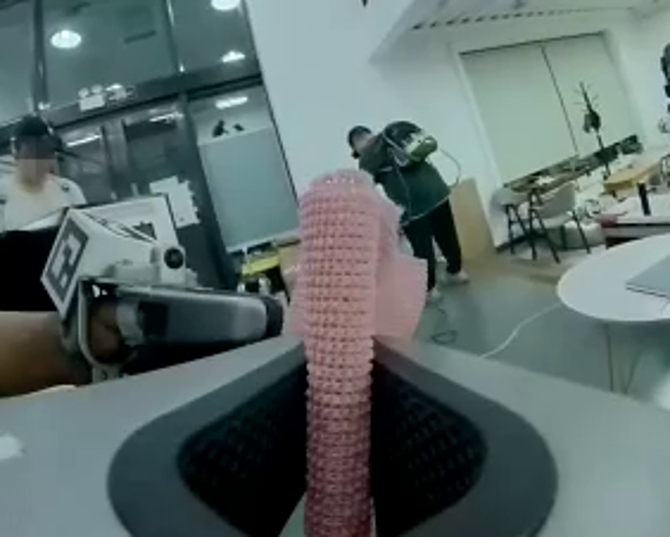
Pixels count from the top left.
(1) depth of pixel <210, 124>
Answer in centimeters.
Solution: About 383 cm from the camera.
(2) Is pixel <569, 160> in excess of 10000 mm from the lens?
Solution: no
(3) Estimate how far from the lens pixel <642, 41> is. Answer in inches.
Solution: About 177 in from the camera.
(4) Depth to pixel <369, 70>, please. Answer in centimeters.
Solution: It's about 377 cm away.
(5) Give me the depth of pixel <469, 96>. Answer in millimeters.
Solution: About 4137 mm from the camera.
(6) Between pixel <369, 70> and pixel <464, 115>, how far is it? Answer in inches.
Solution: 56 in
